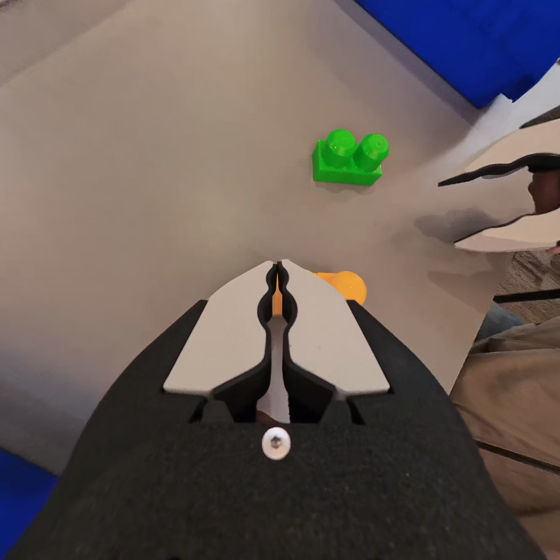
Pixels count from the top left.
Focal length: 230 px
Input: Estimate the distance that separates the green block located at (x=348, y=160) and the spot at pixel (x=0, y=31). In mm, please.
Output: around 328 millimeters
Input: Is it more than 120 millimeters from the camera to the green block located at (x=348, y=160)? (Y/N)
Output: Y
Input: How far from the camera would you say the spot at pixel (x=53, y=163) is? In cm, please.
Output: around 19.4 centimeters
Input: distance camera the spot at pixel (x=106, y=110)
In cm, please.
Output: around 21.0 centimeters
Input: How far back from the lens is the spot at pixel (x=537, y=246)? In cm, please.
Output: around 16.6 centimeters
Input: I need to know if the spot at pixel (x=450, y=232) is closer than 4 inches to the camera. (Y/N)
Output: N
